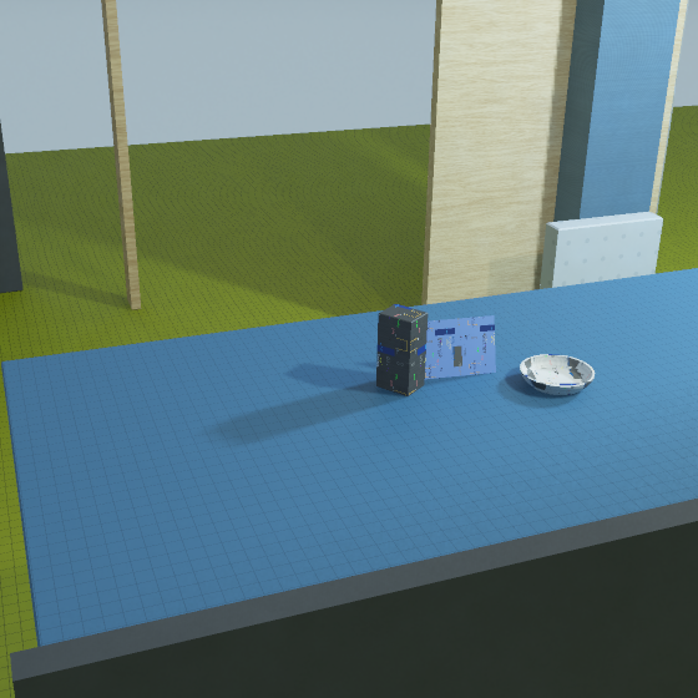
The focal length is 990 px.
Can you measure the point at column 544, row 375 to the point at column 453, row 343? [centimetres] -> 11
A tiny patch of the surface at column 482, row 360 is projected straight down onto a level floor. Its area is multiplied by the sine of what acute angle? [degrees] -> 17
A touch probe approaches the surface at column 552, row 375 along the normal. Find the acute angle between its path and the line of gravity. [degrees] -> 0
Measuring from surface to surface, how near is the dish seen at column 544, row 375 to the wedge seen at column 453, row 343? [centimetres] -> 3
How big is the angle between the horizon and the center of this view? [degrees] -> 25
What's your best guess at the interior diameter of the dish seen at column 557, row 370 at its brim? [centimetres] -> 8
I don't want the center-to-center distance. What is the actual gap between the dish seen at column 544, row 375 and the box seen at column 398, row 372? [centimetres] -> 11
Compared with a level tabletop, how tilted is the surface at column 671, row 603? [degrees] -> 90
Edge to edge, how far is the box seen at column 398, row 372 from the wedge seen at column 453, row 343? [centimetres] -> 1
